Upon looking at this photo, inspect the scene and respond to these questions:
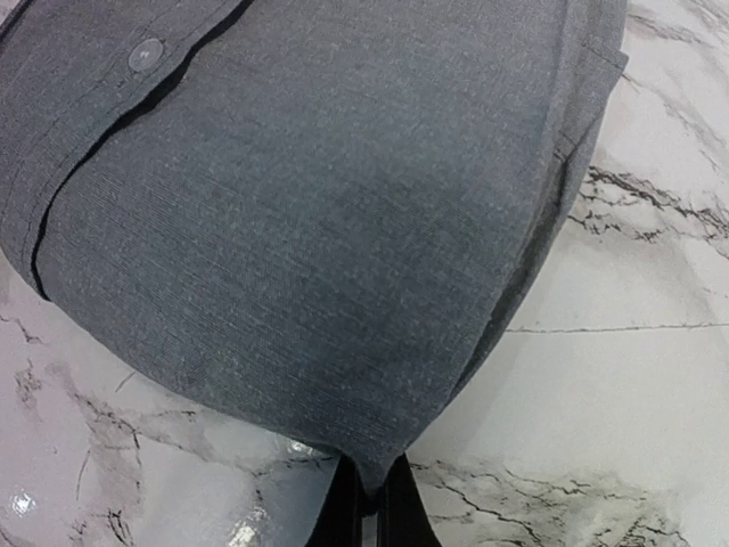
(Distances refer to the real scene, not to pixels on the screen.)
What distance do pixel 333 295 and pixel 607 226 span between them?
0.088m

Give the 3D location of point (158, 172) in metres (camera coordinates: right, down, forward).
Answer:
(-0.050, -0.025, 0.090)

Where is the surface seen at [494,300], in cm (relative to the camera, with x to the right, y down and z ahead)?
(3.3, 0.7, 8.8)

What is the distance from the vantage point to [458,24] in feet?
0.344

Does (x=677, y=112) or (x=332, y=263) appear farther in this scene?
(x=677, y=112)

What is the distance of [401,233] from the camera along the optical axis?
0.299 ft

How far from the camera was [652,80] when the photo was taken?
0.114 m

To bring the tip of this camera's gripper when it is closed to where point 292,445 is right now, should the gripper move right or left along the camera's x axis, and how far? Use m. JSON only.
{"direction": "left", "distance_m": 0.018}

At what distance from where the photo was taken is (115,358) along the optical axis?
0.105 meters

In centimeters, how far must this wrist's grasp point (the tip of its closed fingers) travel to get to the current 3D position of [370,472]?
0.8

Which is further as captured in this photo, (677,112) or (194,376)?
(677,112)

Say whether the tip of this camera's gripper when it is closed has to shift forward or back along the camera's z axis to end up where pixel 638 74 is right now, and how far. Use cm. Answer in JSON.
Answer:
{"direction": "forward", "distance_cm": 2.1}

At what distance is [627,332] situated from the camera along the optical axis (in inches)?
3.89

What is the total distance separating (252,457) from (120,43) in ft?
0.444

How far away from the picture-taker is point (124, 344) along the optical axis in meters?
0.086

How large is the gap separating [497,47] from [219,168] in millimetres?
91

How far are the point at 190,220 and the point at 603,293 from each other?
0.379 feet

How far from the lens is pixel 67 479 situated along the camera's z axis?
9.8cm

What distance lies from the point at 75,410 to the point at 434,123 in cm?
14.3

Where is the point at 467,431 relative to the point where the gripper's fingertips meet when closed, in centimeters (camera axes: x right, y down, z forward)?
(2.9, -0.9, 0.3)

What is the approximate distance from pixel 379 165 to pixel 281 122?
28 mm

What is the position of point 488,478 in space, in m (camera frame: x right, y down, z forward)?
(0.037, 0.057, 0.094)

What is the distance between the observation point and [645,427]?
0.305 ft

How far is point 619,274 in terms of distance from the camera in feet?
0.334
